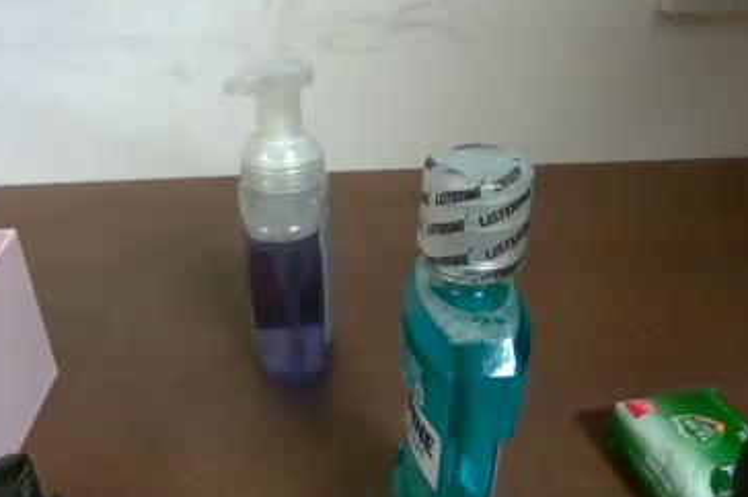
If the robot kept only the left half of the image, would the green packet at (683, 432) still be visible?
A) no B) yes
A

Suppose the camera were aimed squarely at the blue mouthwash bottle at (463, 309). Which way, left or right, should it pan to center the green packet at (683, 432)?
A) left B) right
B

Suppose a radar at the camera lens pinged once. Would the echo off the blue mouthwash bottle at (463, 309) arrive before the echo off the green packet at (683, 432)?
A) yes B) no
A

